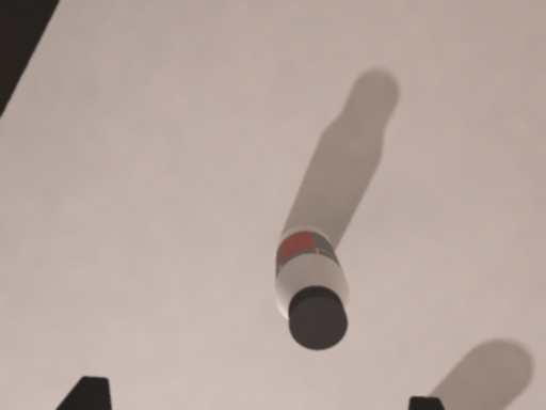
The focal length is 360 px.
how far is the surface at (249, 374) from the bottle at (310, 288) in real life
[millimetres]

The bottle at (310, 288) and the surface at (249, 374) sit about 162 mm from each other.

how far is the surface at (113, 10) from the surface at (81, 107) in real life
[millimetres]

The surface at (81, 107) and the surface at (113, 10) sit about 70 mm from each other.

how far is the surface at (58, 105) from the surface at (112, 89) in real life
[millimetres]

The surface at (112, 89) and the surface at (58, 105) sit about 42 mm from each other.

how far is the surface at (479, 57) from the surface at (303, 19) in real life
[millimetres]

The surface at (303, 19) and the surface at (479, 57) sit about 124 mm from each other.

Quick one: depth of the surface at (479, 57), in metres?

From the viewpoint of this photo, the surface at (479, 57) is 0.252 m away.

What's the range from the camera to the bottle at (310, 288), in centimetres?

The range from the camera to the bottle at (310, 288) is 19.0 cm.

